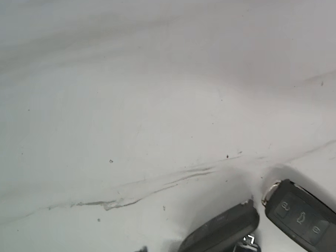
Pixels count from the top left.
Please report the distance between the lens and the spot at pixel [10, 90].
24.6 centimetres
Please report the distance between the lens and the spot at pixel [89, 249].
23.3 centimetres
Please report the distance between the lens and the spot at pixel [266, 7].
17.3 centimetres
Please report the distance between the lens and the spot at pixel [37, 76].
23.8 centimetres
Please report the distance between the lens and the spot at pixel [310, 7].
16.2 centimetres
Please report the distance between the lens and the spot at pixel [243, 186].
18.8 centimetres
